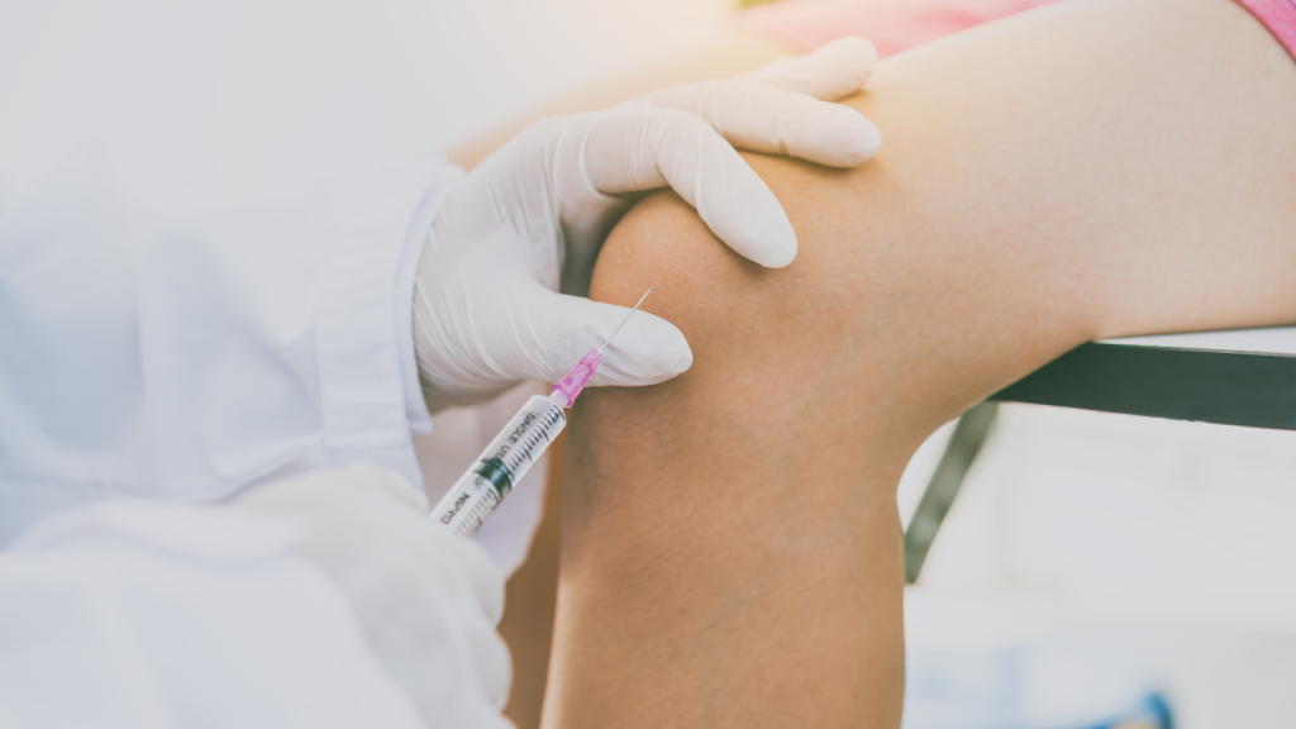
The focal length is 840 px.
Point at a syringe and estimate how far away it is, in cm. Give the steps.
Location: (518, 448)
Endpoints: (447, 525), (649, 287)
Size in the image = sqrt((649 - 447)^2 + (525 - 287)^2) = 312 px
Real size: about 8.4 cm
Depth = focal length * real size / size in the image = 840 * 8.4 / 312 = 22.6 cm
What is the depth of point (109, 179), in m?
0.27
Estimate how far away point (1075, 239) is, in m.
0.23
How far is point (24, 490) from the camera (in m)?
0.26
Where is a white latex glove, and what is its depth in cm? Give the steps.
Location: (582, 201)
Endpoints: (419, 349), (873, 53)
Size in the image = sqrt((873 - 419)^2 + (349 - 53)^2) = 542 px
Real size: about 16.6 cm
Depth = focal length * real size / size in the image = 840 * 16.6 / 542 = 25.7 cm
